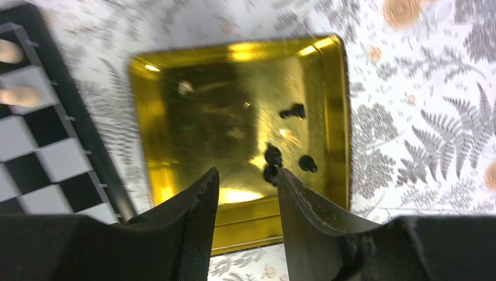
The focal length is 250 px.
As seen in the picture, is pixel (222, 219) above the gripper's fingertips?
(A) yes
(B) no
B
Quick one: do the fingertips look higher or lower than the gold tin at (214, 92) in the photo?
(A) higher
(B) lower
B
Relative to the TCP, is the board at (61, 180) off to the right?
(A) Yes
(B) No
B
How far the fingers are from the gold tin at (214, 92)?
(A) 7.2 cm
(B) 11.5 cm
B
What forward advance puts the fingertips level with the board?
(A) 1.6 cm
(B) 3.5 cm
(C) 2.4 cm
B
